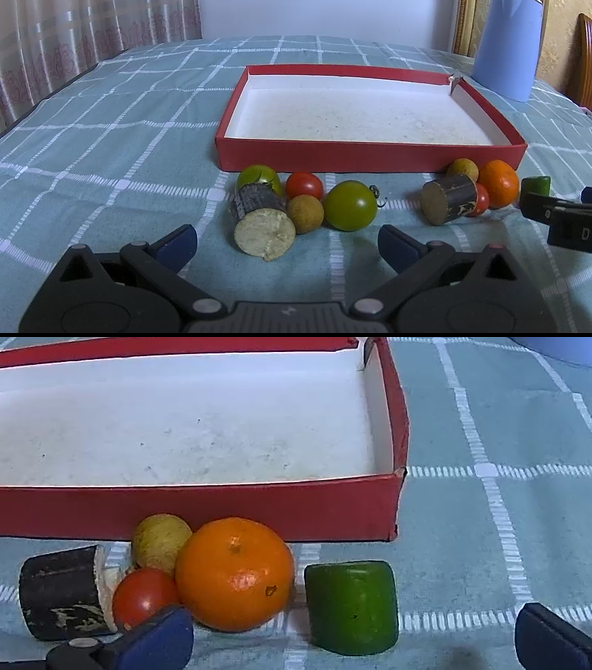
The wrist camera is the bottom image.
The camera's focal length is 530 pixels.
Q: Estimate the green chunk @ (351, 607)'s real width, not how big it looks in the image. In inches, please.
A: Roughly 1.2 inches.
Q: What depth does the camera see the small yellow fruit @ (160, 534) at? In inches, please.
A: Roughly 8.0 inches.
